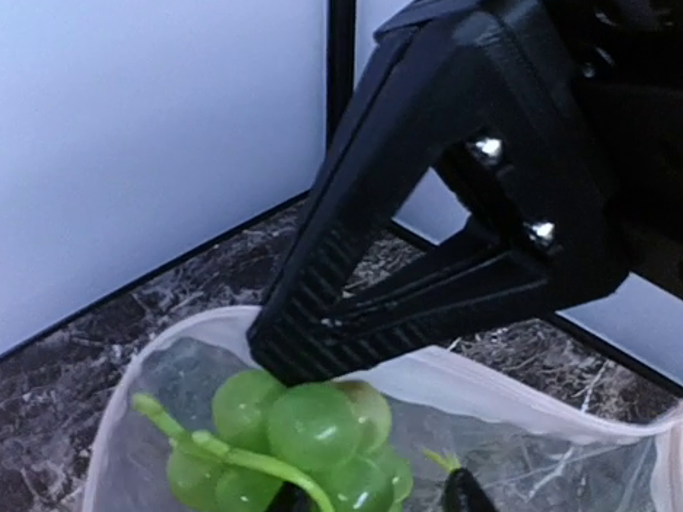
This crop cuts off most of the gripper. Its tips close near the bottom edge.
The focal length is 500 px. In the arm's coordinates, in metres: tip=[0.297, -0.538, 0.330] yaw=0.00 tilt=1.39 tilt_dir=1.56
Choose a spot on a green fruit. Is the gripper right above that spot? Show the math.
Green fruit: at (313, 429)
Spot straight below the gripper: (377, 509)
Gap right in the image ≈ -0.014 m
Gap up in the image ≈ 0.010 m
Image right, in the arm's axes = (cos(yaw), sin(yaw)) = (cos(0.00), sin(0.00)) = (1.000, 0.000)
Image up, in the arm's axes = (-sin(yaw), cos(yaw)) = (0.000, 1.000)
Move = gap right × image right + gap up × image up = -0.014 × (1.000, 0.000) + 0.010 × (0.000, 1.000) = (-0.014, 0.010) m
New position = tip + move = (0.297, -0.538) + (-0.014, 0.010) = (0.283, -0.528) m
Length of the move = √((-0.014)² + 0.010²) = 0.017 m
Lined up (within 0.02 m)? 0.017 < 0.02, so yes
